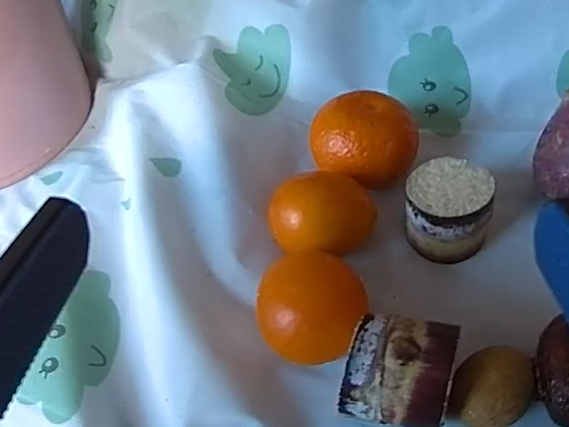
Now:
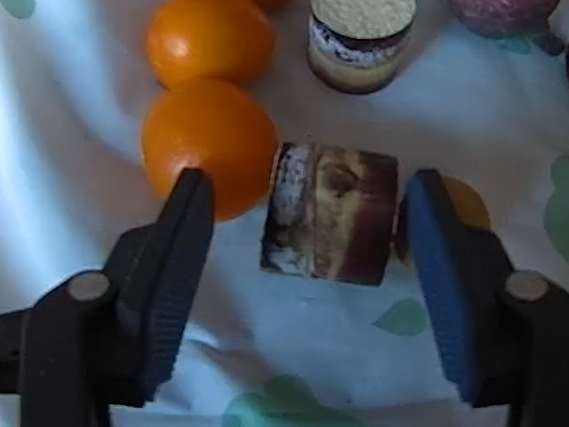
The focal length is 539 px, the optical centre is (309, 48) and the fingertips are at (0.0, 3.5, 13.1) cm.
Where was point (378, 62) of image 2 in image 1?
[459, 237]
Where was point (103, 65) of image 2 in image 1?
[231, 223]
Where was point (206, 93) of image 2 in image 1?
[310, 263]
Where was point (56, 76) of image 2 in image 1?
[191, 226]
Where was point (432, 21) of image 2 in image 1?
[521, 198]
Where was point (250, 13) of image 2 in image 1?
[355, 194]
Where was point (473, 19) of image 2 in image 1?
[553, 198]
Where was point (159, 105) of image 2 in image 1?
[273, 267]
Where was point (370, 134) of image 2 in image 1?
[447, 302]
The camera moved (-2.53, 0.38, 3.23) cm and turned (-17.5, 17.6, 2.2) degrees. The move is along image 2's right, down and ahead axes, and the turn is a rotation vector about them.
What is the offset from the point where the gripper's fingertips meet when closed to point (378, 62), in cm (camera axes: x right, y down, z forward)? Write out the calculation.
Match in image 1: (459, 237)
Lens distortion: too large to triangulate
Depth ~ 16.7 cm
Right of the camera = (x - centre x) * depth / focal length = (378 - 309) * 16.7 / 539 = 2.1 cm
Down from the camera = (y - centre y) * depth / focal length = (62 - 48) * 16.7 / 539 = 0.4 cm
From the fingertips = (right, down, depth) - fingertips = (2.1, 0.4, 16.7) - (0.0, 3.5, 13.1) = (2.1, -3.1, 3.6) cm
Would the fingertips close on that exact spot? no
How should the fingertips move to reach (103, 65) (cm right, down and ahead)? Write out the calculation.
Match in image 1: (231, 223)
Lens distortion: too large to triangulate
Depth ~ 16.4 cm
Right of the camera ~ -6.6 cm
Down from the camera ~ 0.5 cm
From the fingertips = (right, down, depth) - fingertips = (-6.6, 0.5, 16.4) - (0.0, 3.5, 13.1) = (-6.6, -3.0, 3.3) cm
Would the fingertips close on that exact spot? no
